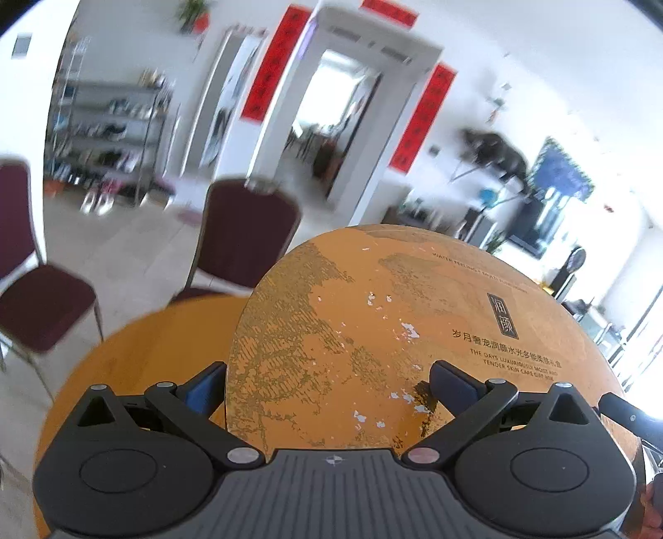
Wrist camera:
(1) Out of the point at <558, 212> and the point at <497, 127>, which one is the farther away?
Solution: The more distant is the point at <558, 212>.
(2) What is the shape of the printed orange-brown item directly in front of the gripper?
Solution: Round, like a disc
(3) closest to cam between the wooden worktop at <145, 357> and the gold gift box at <414, 332>?
Solution: The gold gift box is nearer the lens.
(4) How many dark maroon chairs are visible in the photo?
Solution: Two dark maroon chairs are visible.
(5) Quick one: depth of the point at <270, 100> (metres)?
Solution: I'd estimate 2.04 metres.
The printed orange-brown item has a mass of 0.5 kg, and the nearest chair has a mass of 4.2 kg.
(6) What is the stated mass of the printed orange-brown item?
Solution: The stated mass of the printed orange-brown item is 0.5 kg.
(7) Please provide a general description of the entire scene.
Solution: A black gripper is positioned before an orange-brown item bearing printed text, near a wooden table. Behind it is a bright, white-walled room with dark maroon seating, a rack of shoes, and red strips mounted around a doorway.
